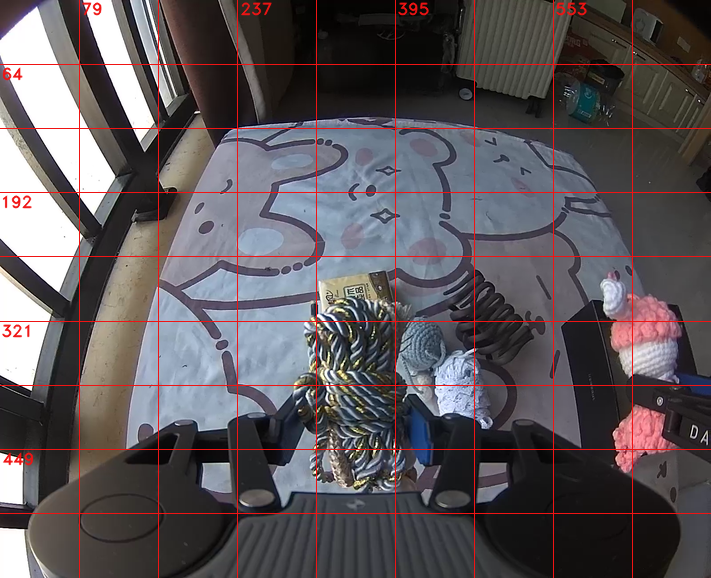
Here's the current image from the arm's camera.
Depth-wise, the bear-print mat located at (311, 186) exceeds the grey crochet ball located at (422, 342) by 15.9 cm.
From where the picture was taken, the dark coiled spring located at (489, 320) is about 31.2 cm away.
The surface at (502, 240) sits 40.9 cm from the camera.
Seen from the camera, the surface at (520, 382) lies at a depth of 32.4 cm.
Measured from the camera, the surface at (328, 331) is 12.9 cm away.
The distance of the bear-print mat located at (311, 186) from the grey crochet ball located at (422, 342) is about 29.4 cm.
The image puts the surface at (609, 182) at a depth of 77.3 cm.
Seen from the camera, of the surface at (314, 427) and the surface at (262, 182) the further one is the surface at (262, 182).
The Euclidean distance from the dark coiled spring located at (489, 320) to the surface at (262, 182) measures 37.7 cm.
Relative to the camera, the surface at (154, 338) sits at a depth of 35.6 cm.
